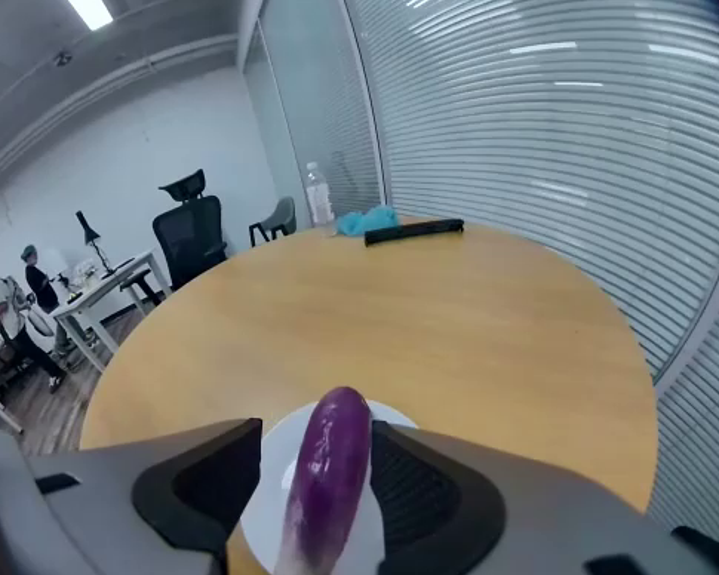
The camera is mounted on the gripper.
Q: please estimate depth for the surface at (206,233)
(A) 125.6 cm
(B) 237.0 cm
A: A
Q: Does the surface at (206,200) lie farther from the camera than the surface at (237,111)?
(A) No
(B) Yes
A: A
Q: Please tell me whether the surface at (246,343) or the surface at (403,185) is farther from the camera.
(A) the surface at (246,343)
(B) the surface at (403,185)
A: B
